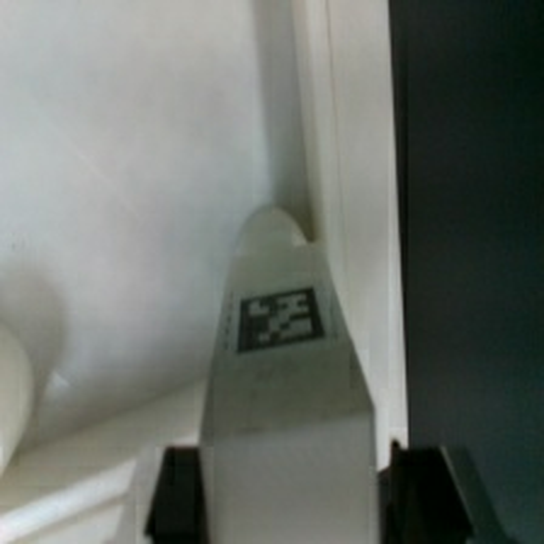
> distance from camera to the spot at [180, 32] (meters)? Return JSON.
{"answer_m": 0.141}
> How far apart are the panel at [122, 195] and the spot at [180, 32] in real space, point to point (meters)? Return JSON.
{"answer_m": 0.041}
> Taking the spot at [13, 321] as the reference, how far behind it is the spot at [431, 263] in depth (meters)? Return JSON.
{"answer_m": 0.023}
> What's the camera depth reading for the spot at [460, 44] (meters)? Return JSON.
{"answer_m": 0.157}
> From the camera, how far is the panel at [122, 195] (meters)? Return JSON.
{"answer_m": 0.146}
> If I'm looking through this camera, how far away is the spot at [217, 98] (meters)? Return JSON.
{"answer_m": 0.146}
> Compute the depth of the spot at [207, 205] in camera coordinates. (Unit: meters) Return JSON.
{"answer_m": 0.151}
